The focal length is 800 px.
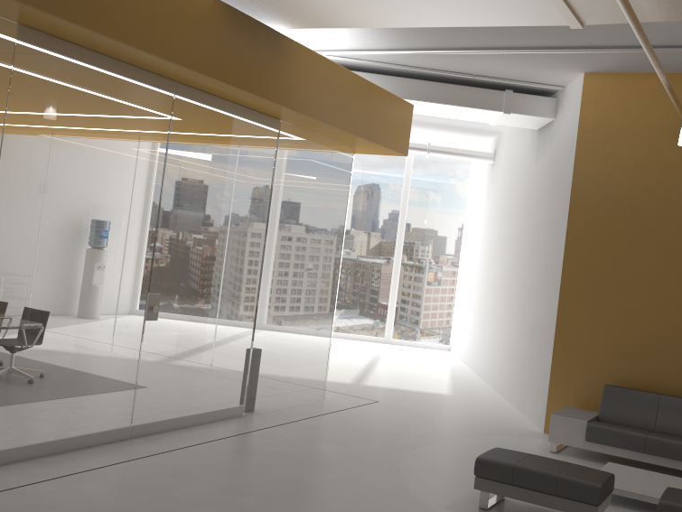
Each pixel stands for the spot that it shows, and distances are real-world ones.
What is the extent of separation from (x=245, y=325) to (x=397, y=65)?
13.8 ft

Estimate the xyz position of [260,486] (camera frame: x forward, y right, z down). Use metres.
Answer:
(6.42, -0.63, 1.81)

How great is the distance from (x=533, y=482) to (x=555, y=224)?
15.9 feet

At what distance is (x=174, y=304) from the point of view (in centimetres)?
775

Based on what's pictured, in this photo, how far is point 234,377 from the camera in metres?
8.70

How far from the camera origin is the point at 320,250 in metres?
9.93

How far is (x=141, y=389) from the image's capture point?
749 centimetres

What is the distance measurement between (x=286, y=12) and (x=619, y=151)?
4.57 metres

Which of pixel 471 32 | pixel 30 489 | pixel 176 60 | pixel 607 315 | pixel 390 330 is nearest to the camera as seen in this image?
pixel 30 489

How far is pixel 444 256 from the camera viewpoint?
17895 millimetres

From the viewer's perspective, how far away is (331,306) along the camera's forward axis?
1032 cm

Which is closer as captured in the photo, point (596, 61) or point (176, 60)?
point (176, 60)

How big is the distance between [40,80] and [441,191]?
12.6 m

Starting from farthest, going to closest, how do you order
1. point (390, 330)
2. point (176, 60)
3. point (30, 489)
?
point (390, 330) → point (176, 60) → point (30, 489)

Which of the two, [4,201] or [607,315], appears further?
[607,315]

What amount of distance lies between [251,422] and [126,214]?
2.79m

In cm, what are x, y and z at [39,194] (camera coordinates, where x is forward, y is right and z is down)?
(627, -231, -47)

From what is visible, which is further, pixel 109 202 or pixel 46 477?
pixel 109 202

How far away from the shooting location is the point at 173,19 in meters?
6.58

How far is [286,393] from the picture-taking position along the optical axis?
9.62 meters

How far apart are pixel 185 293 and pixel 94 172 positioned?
1.66m

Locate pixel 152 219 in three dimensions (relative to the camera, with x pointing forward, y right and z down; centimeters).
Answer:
(736, -171, -33)

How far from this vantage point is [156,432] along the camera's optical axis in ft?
25.3
